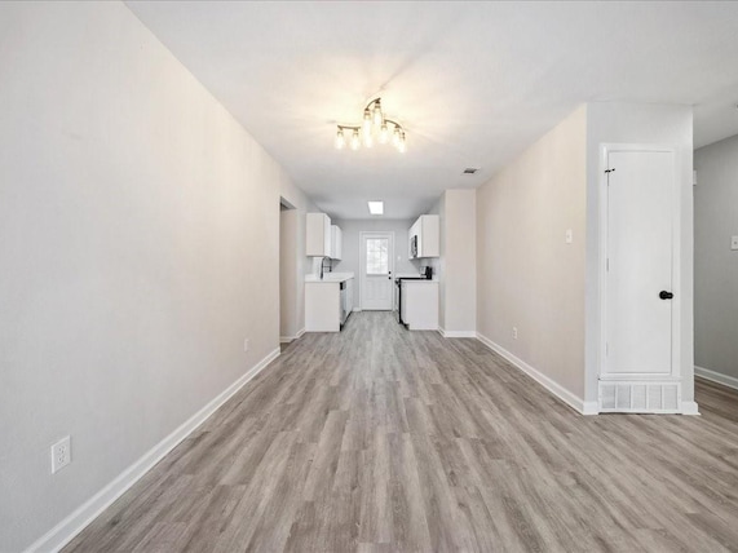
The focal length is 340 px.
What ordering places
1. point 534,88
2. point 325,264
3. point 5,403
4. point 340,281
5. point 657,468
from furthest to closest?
point 325,264, point 340,281, point 534,88, point 657,468, point 5,403

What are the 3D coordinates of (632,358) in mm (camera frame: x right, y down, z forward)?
(2080, 647, 2591)

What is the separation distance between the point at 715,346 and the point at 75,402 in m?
5.10

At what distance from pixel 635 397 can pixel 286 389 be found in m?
2.90

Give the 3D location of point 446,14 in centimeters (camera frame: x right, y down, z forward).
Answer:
(40, -135, 173)

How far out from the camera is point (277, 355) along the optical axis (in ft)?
14.0

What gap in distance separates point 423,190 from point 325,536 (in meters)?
5.02

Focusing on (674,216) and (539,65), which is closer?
(539,65)

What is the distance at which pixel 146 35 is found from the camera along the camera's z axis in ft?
6.07

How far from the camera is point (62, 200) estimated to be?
1.37 meters

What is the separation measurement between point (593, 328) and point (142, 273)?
3083mm

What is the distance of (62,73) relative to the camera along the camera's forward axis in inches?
54.2

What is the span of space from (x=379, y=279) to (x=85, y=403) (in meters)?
7.57

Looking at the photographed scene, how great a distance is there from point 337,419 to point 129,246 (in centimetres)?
172

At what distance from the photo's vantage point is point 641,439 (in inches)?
85.1

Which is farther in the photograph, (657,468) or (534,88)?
(534,88)

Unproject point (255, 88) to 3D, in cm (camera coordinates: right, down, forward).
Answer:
(-82, -136, 245)

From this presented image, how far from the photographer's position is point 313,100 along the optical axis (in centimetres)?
261

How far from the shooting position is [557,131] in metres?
3.00

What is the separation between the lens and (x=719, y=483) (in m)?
1.70

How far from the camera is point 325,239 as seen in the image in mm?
6133

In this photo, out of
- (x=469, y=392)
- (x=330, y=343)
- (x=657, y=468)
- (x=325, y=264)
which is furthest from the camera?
(x=325, y=264)

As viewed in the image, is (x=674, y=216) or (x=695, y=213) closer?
(x=674, y=216)
